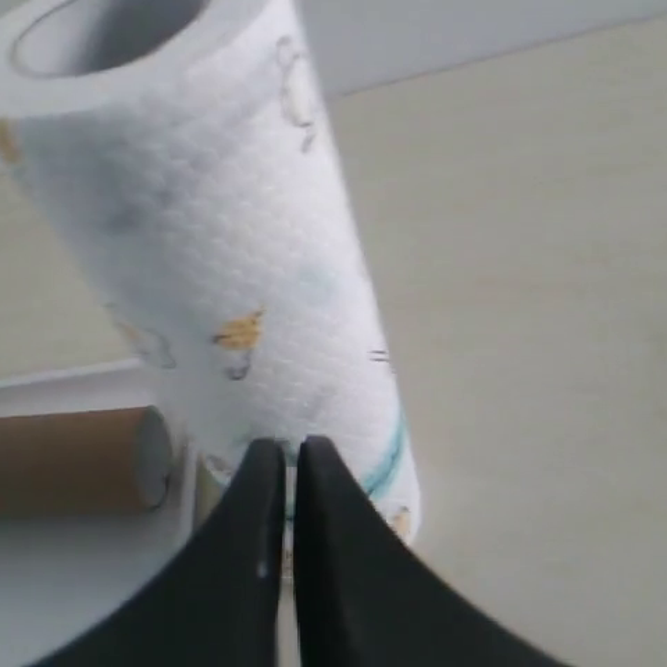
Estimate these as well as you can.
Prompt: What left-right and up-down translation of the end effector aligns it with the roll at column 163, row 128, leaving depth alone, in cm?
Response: 2.6 left and 5.7 up

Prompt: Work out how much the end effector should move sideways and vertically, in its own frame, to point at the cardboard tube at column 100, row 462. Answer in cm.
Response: 9.0 left and 11.3 down

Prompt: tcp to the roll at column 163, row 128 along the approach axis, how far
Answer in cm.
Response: 4.3

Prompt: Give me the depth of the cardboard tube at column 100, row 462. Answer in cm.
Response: 32.8

